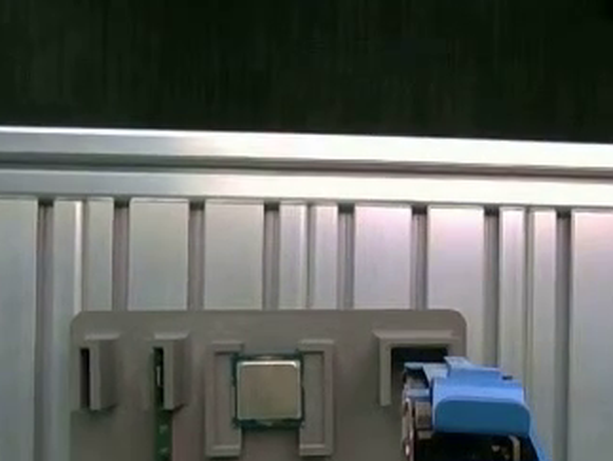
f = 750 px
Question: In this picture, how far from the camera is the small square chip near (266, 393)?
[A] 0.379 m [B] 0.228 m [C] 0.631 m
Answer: [A] 0.379 m

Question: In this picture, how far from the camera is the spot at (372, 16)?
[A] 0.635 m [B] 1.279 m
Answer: [B] 1.279 m

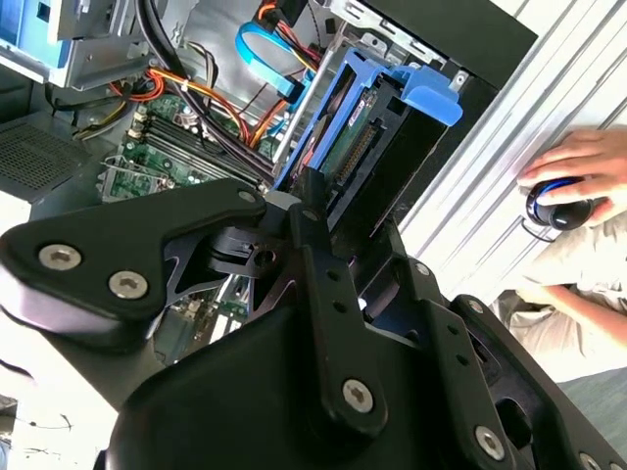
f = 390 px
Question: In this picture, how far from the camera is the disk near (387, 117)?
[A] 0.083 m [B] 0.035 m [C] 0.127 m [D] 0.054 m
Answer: [C] 0.127 m

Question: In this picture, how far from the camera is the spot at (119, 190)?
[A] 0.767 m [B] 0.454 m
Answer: [B] 0.454 m

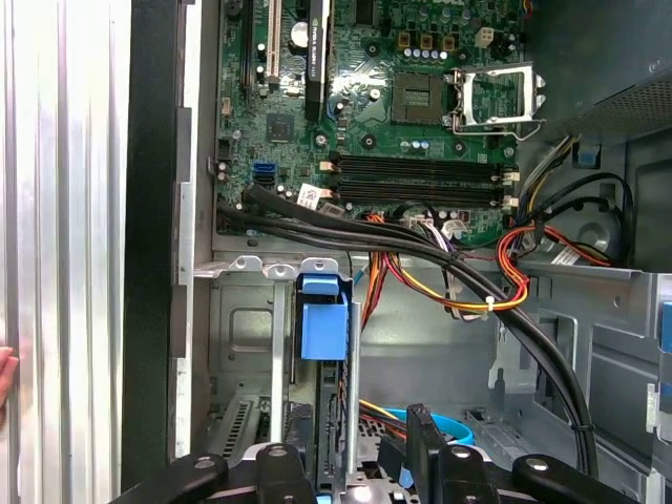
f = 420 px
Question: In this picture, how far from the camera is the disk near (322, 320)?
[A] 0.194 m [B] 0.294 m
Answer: [A] 0.194 m

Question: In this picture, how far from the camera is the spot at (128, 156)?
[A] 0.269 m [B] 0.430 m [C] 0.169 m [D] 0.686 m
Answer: [C] 0.169 m

